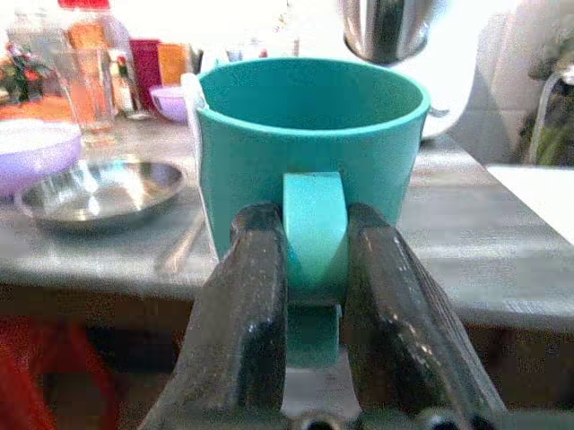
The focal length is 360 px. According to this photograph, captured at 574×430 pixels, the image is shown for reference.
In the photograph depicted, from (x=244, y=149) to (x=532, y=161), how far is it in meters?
0.939

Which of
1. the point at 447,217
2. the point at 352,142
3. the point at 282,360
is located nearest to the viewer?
the point at 282,360

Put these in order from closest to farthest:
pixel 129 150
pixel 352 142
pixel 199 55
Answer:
1. pixel 352 142
2. pixel 129 150
3. pixel 199 55

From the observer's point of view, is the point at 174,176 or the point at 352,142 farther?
the point at 174,176

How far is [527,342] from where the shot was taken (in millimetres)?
275

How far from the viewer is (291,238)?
0.079 m

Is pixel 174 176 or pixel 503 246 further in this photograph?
pixel 174 176

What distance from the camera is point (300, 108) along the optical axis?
15.5 centimetres

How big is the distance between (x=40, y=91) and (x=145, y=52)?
245mm

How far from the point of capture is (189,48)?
0.804 metres

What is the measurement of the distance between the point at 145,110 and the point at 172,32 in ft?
0.704

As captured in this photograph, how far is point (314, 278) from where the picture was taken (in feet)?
0.252

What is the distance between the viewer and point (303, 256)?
0.078m

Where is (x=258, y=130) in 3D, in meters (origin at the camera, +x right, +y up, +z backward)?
(-0.007, 0.019, -0.086)

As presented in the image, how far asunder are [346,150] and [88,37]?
94.3 centimetres

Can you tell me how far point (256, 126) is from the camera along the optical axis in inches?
3.45

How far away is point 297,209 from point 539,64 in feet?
3.142

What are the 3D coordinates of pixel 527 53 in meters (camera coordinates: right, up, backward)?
(0.539, 0.353, -0.812)

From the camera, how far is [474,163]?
532 millimetres

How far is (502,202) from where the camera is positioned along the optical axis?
1.338 feet

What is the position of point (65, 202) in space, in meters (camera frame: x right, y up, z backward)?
(-0.230, 0.009, -0.375)

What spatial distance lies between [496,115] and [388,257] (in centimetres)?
96.8

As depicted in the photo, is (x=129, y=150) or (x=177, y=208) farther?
(x=129, y=150)
